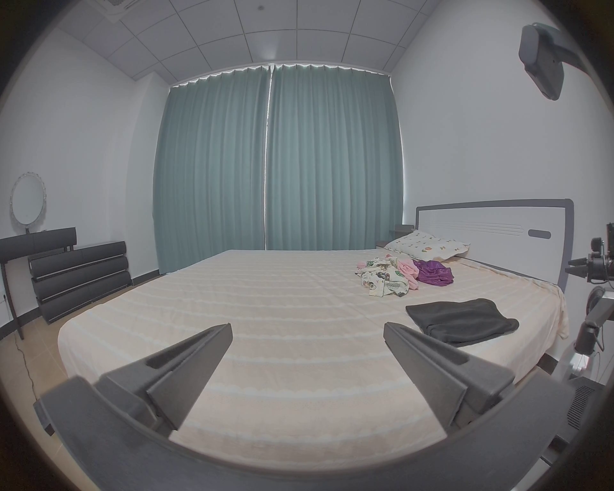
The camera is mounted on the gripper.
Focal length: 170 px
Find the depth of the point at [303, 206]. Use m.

1.88

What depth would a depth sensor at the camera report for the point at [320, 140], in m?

1.75

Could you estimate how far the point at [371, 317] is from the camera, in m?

0.44

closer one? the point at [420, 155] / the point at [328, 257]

point at [328, 257]

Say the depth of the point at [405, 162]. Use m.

1.76

